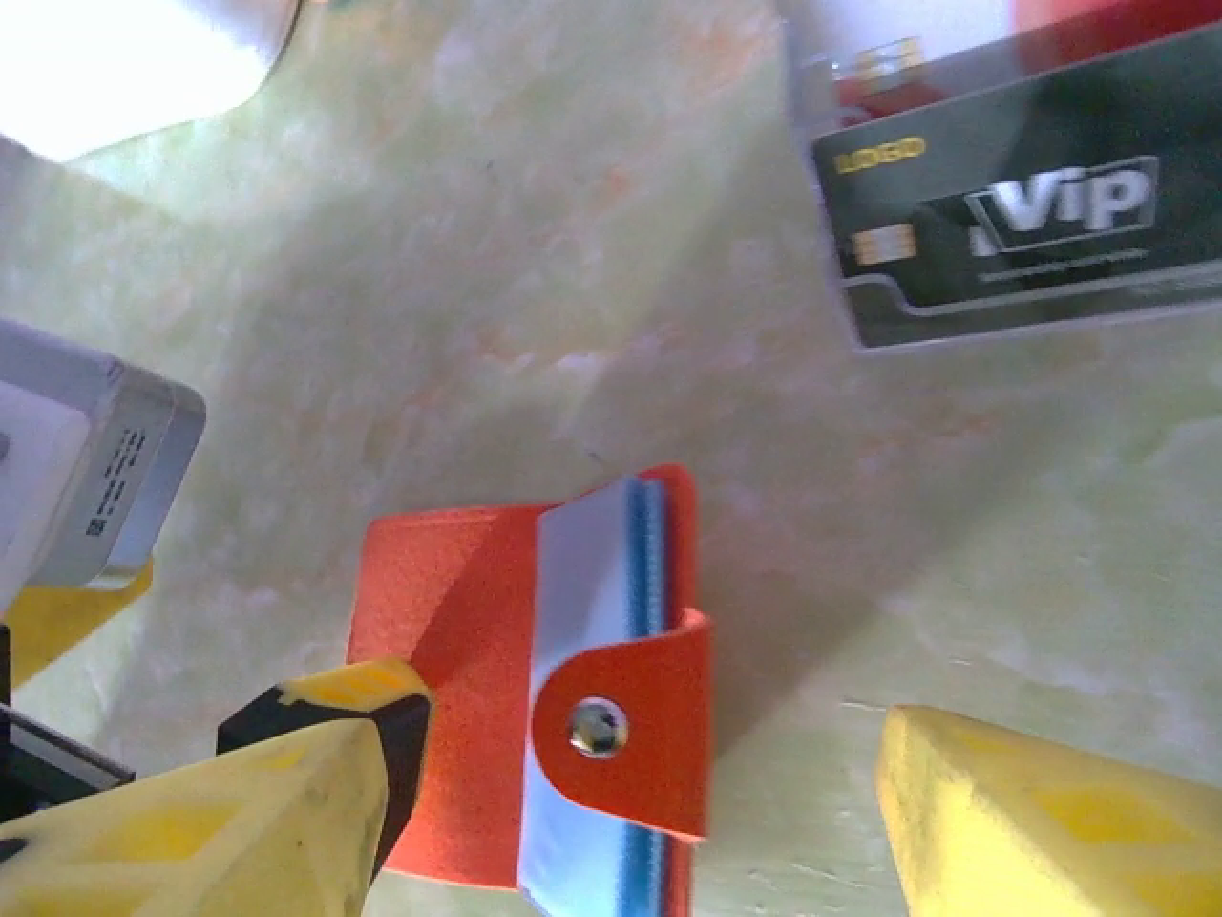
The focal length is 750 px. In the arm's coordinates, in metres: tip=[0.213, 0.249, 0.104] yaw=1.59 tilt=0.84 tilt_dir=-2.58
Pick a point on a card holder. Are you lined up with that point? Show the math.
Card holder: at (461, 707)
Going straight down, the gripper lands at: (831, 703)
Offset right in the image: about -0.102 m
Offset up in the image: about -0.002 m
Image right, in the arm's axes = (cos(yaw), sin(yaw)) = (cos(1.59), sin(1.59)) = (-0.019, 1.000)
Image up, in the arm's axes = (-sin(yaw), cos(yaw)) = (-1.000, -0.019)
Move = offset right * image right + offset up * image up = -0.102 * (-0.019, 1.000) + (-0.002) * (-1.000, -0.019) = (0.004, -0.102) m
New position = tip + move = (0.213, 0.249) + (0.004, -0.102) = (0.217, 0.147) m
Length of the move = sqrt(0.004^2 + (-0.102)^2) = 0.102 m
Lined up (within 0.02 m)? 0.102 >= 0.02, so no
